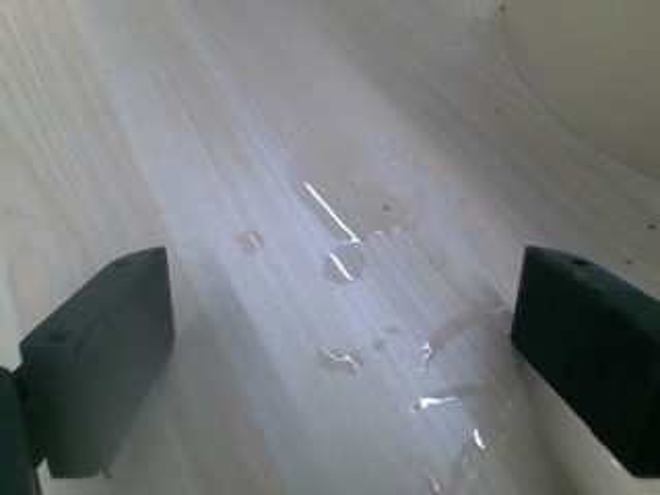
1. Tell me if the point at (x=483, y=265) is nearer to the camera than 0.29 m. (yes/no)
Yes
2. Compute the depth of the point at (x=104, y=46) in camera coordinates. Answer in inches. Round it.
6 in
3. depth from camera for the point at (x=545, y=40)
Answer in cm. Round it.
14 cm
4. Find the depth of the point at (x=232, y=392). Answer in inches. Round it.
4 in
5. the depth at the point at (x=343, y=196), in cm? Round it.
12 cm
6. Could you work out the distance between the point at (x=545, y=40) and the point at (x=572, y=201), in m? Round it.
0.05 m
